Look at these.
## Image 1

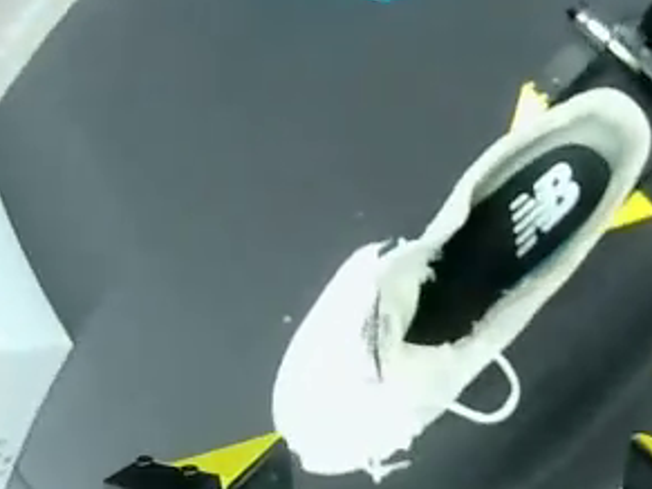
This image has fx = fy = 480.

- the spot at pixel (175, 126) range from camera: 37.9 centimeters.
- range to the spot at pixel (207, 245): 35.9 centimeters.
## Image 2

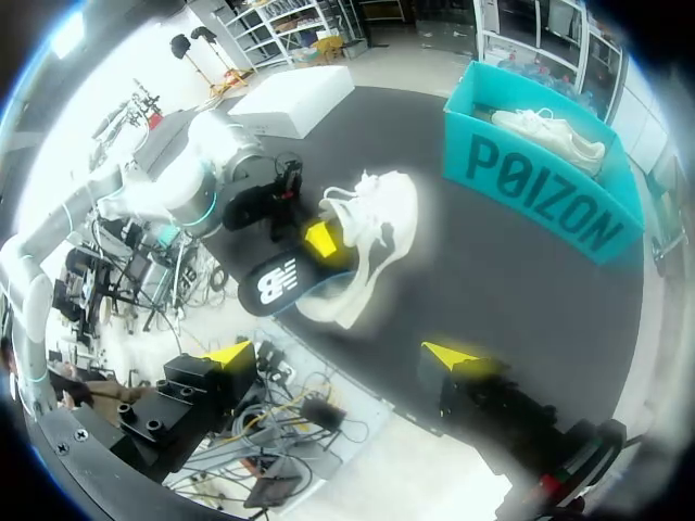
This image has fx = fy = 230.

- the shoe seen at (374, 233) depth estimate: 30.3 centimeters.
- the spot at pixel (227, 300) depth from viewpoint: 142.0 centimeters.
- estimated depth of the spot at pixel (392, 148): 45.9 centimeters.
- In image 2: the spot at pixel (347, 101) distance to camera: 58.1 centimeters.
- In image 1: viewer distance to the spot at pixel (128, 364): 36.8 centimeters.
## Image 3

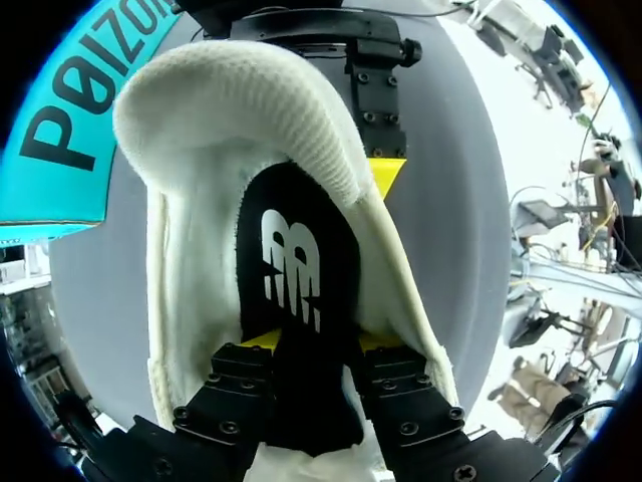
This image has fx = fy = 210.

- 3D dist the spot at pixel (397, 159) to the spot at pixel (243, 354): 10.7 centimeters.
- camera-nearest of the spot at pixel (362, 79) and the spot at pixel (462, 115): The spot at pixel (362, 79).
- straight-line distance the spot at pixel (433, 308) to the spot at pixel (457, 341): 4.8 centimeters.
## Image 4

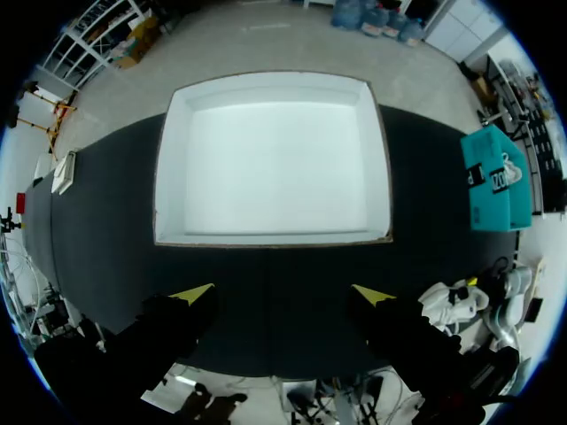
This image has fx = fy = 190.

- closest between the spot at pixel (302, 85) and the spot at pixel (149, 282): The spot at pixel (302, 85).
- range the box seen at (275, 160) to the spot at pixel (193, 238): 20.9 centimeters.
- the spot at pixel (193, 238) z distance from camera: 29.2 centimeters.
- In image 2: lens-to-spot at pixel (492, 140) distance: 24.6 centimeters.
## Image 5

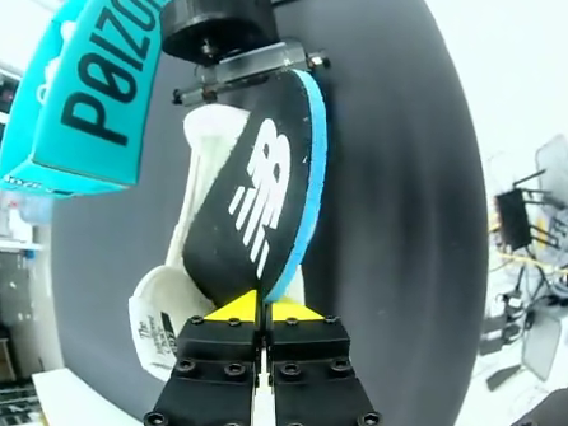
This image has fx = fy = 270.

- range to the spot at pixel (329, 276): 23.1 centimeters.
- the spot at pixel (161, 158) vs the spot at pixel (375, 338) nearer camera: The spot at pixel (375, 338).
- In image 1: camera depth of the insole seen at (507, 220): 27.3 centimeters.
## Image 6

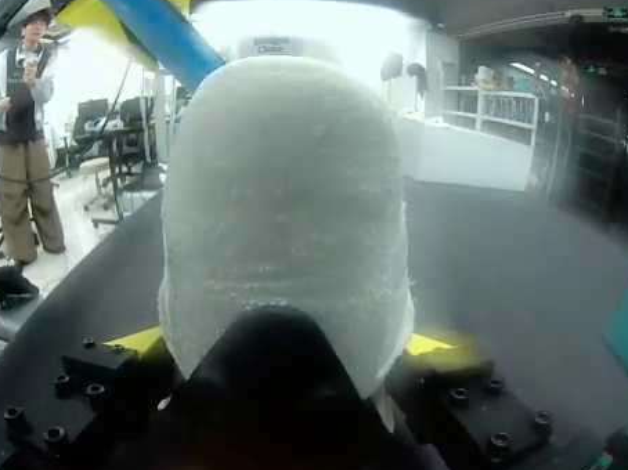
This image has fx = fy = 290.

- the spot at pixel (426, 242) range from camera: 25.6 centimeters.
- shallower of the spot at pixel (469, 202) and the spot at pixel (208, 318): The spot at pixel (208, 318).
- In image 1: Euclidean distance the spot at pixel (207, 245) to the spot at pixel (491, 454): 25.8 centimeters.
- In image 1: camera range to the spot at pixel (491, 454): 29.3 centimeters.
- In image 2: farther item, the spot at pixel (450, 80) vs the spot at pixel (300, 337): The spot at pixel (450, 80).
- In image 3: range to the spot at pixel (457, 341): 14.0 centimeters.
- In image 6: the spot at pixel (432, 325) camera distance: 15.5 centimeters.
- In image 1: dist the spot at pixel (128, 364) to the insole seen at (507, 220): 31.7 centimeters.
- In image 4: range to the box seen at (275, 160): 34.9 centimeters.
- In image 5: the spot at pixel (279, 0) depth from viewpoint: 27.8 centimeters.
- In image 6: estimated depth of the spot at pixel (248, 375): 6.1 centimeters.
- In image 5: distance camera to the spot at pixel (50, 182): 25.6 centimeters.
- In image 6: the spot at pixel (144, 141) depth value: 198.3 centimeters.
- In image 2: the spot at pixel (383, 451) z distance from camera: 79.1 centimeters.
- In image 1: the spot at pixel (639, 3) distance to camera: 29.8 centimeters.
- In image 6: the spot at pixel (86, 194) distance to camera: 260.0 centimeters.
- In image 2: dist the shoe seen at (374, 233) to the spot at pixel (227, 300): 141.1 centimeters.
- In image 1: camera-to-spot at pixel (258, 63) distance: 36.7 centimeters.
